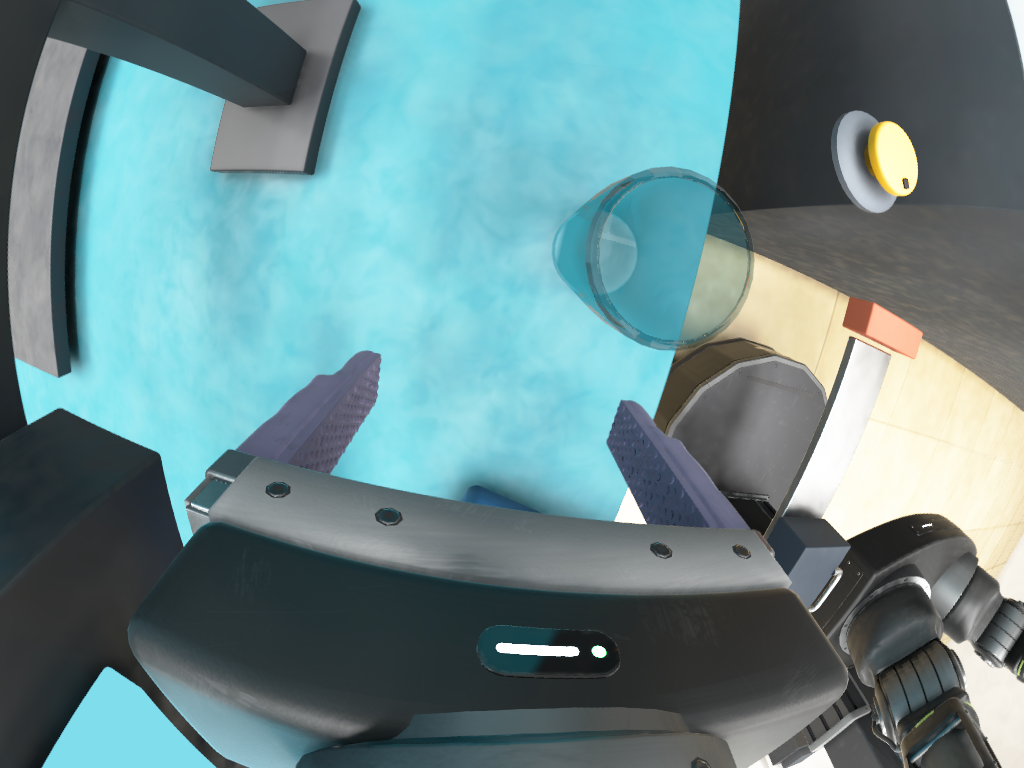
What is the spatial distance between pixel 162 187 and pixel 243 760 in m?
0.449

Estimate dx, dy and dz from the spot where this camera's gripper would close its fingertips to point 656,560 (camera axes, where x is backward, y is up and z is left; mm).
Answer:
(118, -25, -32)

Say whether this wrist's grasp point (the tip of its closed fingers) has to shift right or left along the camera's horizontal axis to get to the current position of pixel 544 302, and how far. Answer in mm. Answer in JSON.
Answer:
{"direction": "right", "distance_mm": 31}

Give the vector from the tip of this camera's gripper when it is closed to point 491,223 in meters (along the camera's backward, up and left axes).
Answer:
(-0.107, 0.128, 0.009)

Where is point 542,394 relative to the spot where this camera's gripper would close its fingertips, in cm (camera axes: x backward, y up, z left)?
(-15.1, -0.1, -3.1)

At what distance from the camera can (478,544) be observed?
0.210ft

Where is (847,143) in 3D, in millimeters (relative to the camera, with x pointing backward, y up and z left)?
(-229, 210, -292)

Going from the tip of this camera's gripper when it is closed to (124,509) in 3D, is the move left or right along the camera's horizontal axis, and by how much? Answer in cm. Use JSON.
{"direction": "left", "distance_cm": 9.3}

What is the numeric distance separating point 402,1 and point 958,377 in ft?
8.253

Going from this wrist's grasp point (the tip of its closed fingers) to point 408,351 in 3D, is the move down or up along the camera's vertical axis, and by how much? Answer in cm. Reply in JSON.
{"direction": "up", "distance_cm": 3.4}

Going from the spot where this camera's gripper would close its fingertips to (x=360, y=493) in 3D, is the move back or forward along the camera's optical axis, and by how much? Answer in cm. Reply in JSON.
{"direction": "back", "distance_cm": 11.7}

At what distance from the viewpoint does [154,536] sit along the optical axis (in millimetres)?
80

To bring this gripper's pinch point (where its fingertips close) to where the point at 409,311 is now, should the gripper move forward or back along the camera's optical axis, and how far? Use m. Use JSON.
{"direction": "forward", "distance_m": 0.127}

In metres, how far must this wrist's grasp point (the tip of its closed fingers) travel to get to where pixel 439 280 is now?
0.156

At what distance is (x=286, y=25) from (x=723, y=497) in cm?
42.6

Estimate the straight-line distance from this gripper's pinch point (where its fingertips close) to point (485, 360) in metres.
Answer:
0.144

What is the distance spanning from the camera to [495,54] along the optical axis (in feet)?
0.808

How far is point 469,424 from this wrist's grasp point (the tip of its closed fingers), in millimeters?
164

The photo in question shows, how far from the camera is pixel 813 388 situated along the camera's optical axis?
90.7 centimetres

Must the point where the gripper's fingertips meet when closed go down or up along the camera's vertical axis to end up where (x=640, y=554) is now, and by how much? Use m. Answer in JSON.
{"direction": "down", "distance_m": 0.024}
